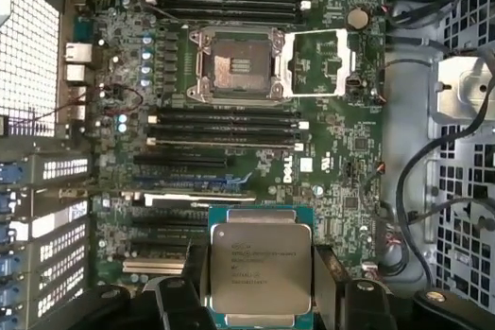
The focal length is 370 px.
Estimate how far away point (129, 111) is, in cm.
36.6
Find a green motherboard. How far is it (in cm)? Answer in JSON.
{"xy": [238, 82], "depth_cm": 36.7}
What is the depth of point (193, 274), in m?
0.127
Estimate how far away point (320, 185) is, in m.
0.371
